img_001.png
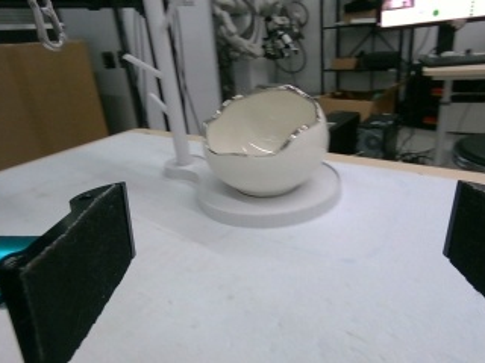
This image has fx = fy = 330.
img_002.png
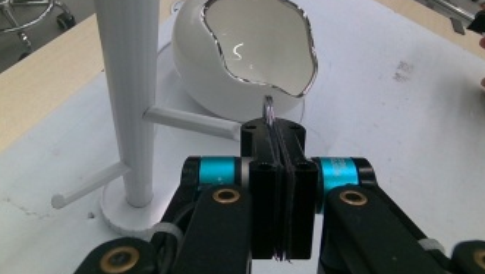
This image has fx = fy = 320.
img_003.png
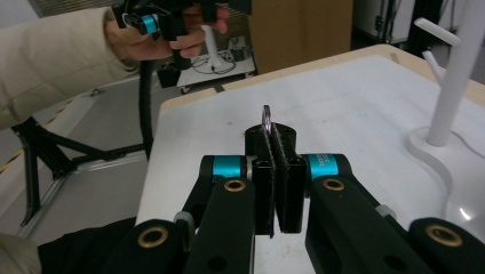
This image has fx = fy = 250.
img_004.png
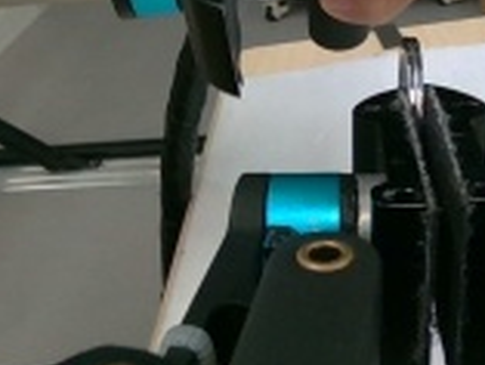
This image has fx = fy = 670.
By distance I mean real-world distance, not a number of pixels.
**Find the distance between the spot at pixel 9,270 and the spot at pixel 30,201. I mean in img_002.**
0.049 m or so.

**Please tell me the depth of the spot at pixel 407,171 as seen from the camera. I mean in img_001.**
Maybe 0.445 m.

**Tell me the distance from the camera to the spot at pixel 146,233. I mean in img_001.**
Maybe 0.336 m.

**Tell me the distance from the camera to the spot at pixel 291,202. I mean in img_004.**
The camera is 0.086 m from the spot at pixel 291,202.

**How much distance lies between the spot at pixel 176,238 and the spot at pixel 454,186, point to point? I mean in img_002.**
~0.385 m

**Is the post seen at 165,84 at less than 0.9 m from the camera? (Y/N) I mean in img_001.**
Y

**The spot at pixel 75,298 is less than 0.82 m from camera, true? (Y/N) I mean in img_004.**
N

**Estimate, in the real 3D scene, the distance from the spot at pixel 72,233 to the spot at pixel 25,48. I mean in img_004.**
They're about 1.433 m apart.

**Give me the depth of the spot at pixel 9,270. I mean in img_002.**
Maybe 0.216 m.

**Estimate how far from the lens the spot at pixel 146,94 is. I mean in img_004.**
Approximately 2.323 m.

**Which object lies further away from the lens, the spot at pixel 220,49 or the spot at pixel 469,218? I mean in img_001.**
The spot at pixel 220,49 is the farther one.

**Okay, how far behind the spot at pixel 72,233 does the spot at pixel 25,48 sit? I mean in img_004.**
My estimate is 1.167 m.

